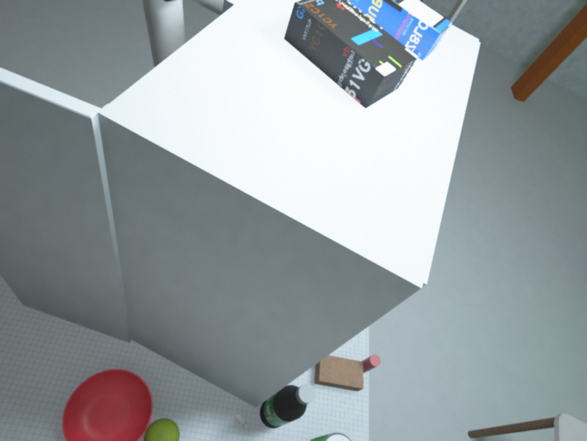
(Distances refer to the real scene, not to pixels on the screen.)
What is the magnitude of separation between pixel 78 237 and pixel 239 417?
0.522 m

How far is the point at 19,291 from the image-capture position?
0.736 m

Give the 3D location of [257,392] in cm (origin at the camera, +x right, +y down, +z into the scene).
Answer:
(-6.9, 32.6, 74.4)

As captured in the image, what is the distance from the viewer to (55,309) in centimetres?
77.1

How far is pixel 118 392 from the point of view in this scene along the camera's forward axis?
771 mm

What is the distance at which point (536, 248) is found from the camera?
2.314 m

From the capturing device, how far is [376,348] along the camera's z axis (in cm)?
167.7

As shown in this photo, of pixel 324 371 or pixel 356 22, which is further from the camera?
pixel 324 371

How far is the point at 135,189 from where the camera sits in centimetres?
38.2

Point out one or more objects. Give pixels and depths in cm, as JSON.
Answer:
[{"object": "box", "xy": [340, 373], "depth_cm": 88.8}, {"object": "bottle", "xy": [286, 405], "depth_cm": 69.4}, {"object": "bowl", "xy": [108, 408], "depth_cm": 75.3}, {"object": "cylinder", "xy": [370, 362], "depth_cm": 88.6}]

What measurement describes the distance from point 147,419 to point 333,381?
0.388 meters

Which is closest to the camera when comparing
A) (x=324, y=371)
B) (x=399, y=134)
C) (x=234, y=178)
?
(x=234, y=178)

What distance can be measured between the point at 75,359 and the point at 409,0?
855 millimetres

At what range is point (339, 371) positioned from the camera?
0.890 meters

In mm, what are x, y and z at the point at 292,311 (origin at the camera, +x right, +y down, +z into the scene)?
(-1, 101, 439)

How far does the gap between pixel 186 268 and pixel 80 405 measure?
47.8 cm

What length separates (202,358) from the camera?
71.9 centimetres

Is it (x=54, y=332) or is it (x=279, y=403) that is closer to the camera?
(x=279, y=403)
